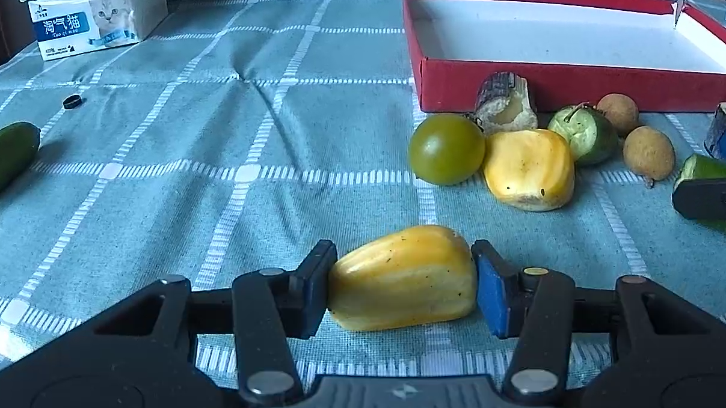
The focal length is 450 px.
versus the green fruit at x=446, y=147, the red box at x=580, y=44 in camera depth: farther
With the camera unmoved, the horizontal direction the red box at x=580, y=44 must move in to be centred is left.
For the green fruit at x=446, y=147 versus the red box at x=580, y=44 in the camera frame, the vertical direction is down.
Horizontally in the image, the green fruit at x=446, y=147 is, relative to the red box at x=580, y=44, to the left.
